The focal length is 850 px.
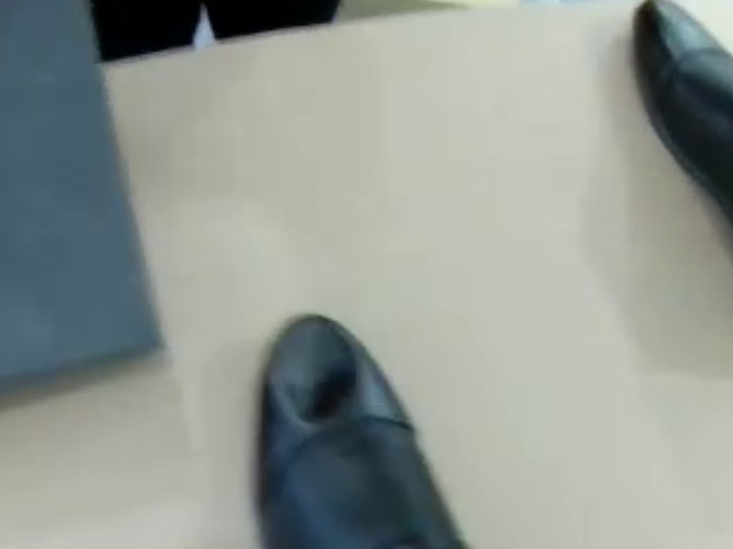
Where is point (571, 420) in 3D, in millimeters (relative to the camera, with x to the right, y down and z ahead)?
(118, 81, 474)

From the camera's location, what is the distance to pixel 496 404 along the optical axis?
0.47 metres

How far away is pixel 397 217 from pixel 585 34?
21.8 centimetres

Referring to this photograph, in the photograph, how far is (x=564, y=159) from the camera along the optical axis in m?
0.55

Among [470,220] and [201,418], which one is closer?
[201,418]

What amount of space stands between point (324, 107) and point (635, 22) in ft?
0.78

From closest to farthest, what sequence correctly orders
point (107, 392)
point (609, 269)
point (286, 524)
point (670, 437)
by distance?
point (286, 524) → point (107, 392) → point (670, 437) → point (609, 269)

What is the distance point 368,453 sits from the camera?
39.5cm

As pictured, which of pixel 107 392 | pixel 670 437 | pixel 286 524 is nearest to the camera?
pixel 286 524

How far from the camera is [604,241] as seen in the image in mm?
526

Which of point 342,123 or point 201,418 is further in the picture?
point 342,123

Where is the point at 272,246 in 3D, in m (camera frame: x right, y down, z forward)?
(-0.054, -0.017, 0.489)

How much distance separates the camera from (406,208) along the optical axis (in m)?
0.51

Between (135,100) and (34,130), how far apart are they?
0.12 m

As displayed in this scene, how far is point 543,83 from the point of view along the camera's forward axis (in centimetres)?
56.9

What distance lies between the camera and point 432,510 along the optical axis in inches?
14.97

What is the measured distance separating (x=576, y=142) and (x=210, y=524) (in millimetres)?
335

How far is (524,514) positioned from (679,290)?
0.18 metres

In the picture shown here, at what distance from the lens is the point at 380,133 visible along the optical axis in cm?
53.1

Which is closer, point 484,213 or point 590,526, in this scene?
point 590,526

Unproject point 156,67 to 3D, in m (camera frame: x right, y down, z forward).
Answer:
(-0.132, -0.135, 0.527)

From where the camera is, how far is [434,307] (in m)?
0.49

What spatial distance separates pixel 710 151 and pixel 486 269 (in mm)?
173
